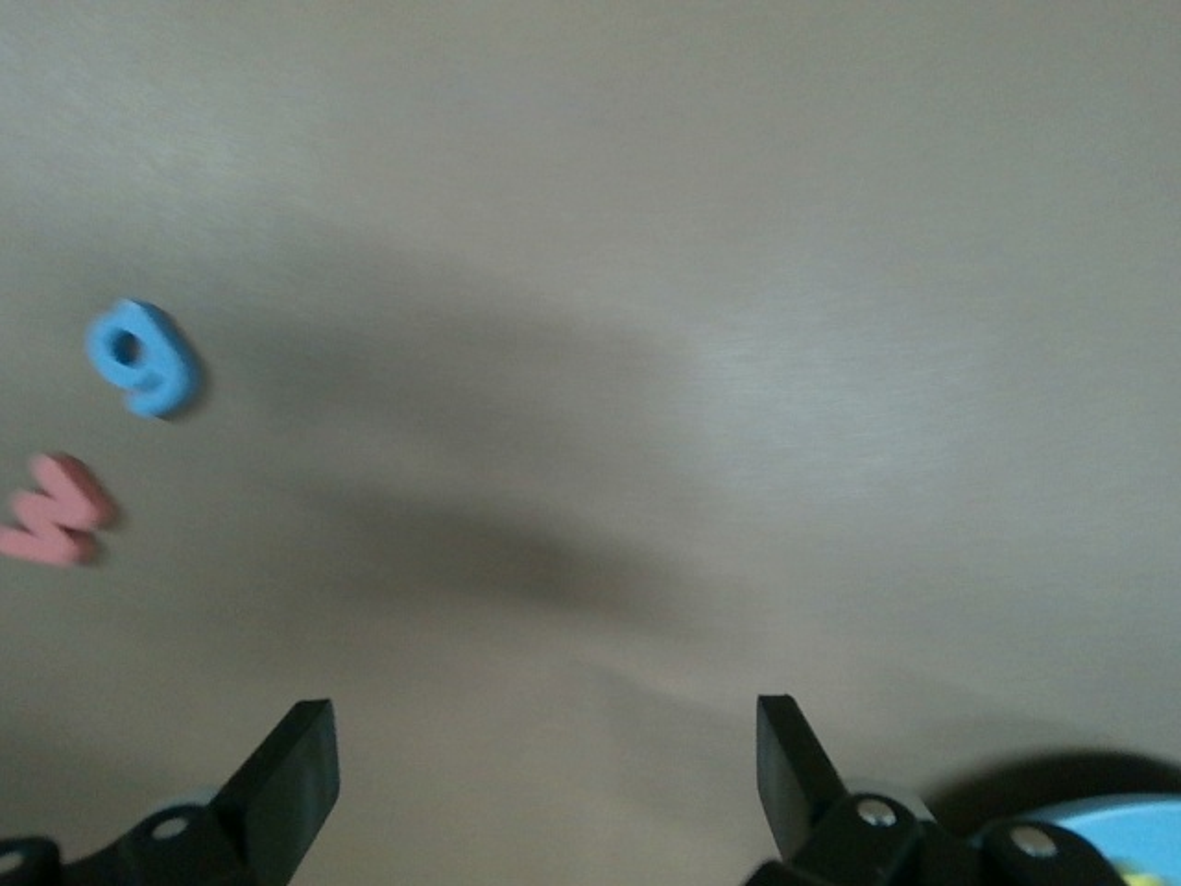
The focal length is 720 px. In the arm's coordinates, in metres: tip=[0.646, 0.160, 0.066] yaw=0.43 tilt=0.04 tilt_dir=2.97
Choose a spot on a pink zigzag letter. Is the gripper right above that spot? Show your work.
Pink zigzag letter: at (59, 517)
Going straight down, the gripper lands at: (565, 609)
Offset right in the picture ≈ -0.160 m
Offset up in the picture ≈ 0.034 m
Picture right, in the arm's axes = (cos(yaw), sin(yaw)) = (cos(0.43), sin(0.43)) = (0.909, 0.417)
Picture up, in the arm's axes = (-sin(yaw), cos(yaw)) = (-0.417, 0.909)
Move = offset right × picture right + offset up × picture up = -0.160 × (0.909, 0.417) + 0.034 × (-0.417, 0.909) = (-0.160, -0.036) m
Target = tip + move = (0.646, 0.160) + (-0.160, -0.036) = (0.486, 0.124) m
Length of the move = √((-0.160)² + (-0.036)²) = 0.164 m
Lined up (within 0.02 m)? 0.164 ≥ 0.02, so no
